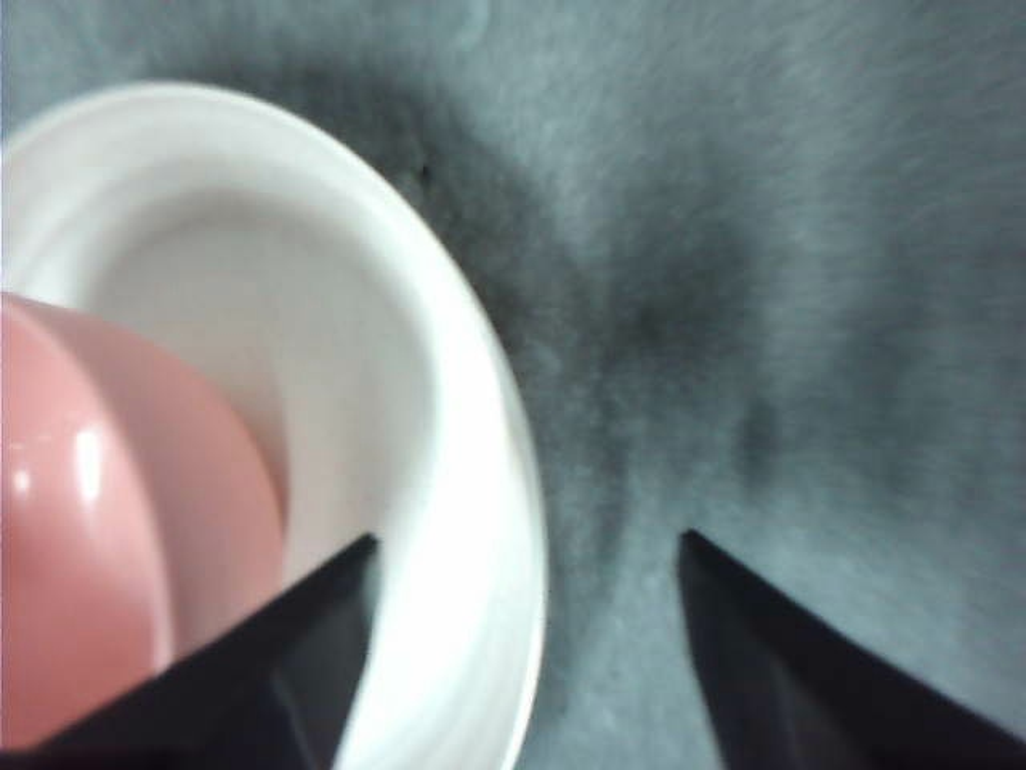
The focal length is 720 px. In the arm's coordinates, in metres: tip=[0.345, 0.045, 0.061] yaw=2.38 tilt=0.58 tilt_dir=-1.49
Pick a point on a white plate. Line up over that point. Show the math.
White plate: at (189, 215)
Spot straight below the gripper: (610, 517)
Gap right in the picture ≈ -0.116 m
Gap up in the picture ≈ 0.074 m
Picture right, in the arm's axes = (cos(yaw), sin(yaw)) = (cos(2.38), sin(2.38)) = (-0.724, 0.690)
Picture up, in the arm's axes = (-sin(yaw), cos(yaw)) = (-0.690, -0.724)
Move = gap right · picture right + gap up · picture up = -0.116 · (-0.724, 0.690) + 0.074 · (-0.690, -0.724) = (0.033, -0.134) m
Target = tip + move = (0.345, 0.045) + (0.033, -0.134) = (0.378, -0.089) m
Length of the move = √(0.033² + (-0.134)²) = 0.138 m
Already lined up (within 0.02 m)? 0.138 ≥ 0.02, so no
